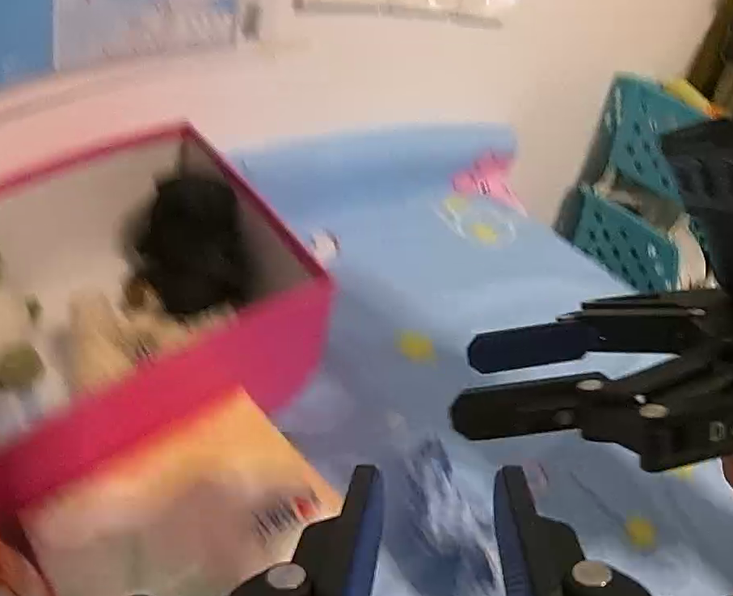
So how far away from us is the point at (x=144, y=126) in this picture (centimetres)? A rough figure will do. 32 cm.
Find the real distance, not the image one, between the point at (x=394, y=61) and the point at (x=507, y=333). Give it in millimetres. 315 mm.
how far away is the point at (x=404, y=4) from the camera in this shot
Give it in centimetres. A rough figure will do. 38 cm.
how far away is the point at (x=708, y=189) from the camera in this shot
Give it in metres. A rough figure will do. 0.15 m.
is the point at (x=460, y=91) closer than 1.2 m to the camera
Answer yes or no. Yes.
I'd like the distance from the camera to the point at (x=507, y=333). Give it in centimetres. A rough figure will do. 21 cm.
